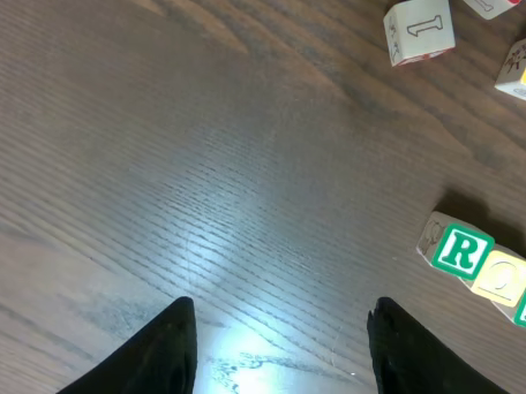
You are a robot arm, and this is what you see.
Would the yellow block at (x=505, y=273) survive a crop that discards the left half of the image?
A) yes
B) no
A) yes

With the gripper at the image centre, which of its sides is more likely to bump the yellow block at (x=505, y=273), left or right?
A) right
B) left
A) right

